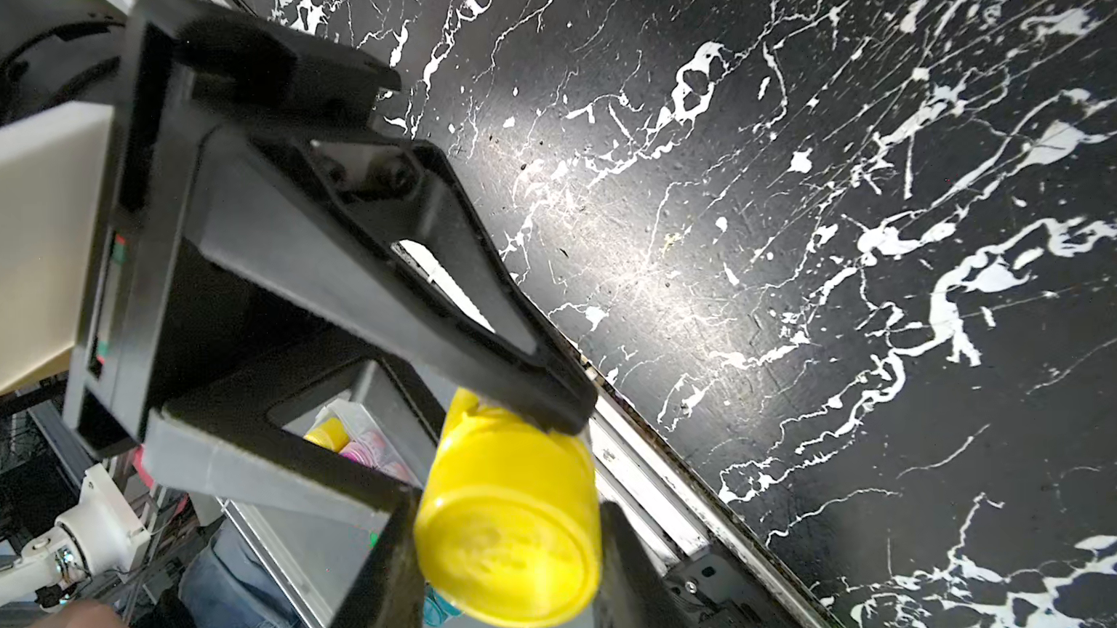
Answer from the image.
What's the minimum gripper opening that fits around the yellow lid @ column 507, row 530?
0.03 meters
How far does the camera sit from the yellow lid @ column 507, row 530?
0.08 meters
